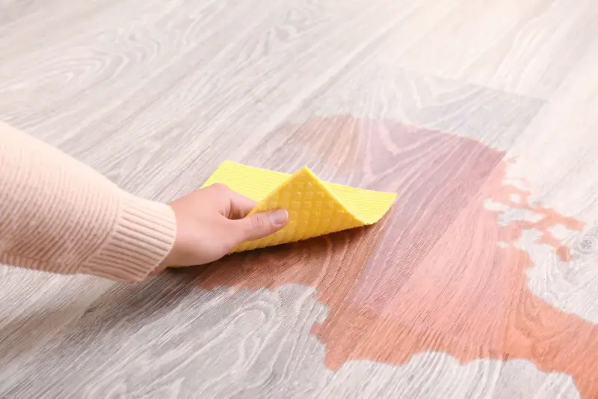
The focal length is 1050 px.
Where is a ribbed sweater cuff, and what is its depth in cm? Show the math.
Pixel: (135, 242)
Opposite edges: (103, 276), (167, 205)
Size in the image = sqrt((167 - 103)^2 + (276 - 205)^2) = 96 px
Real size ≈ 8.3 cm
Distance from the camera = focal length * real size / size in the image = 1050 * 8.3 / 96 = 90.8 cm
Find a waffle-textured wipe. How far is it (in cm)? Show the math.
Pixel: (302, 201)
Opposite edges: (203, 185), (383, 215)
Size in the image = sqrt((383 - 203)^2 + (215 - 185)^2) = 182 px
Real size ≈ 17.4 cm
Distance from the camera = focal length * real size / size in the image = 1050 * 17.4 / 182 = 100.4 cm
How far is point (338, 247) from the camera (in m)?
1.02
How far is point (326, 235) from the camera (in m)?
1.03
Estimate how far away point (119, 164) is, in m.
1.13
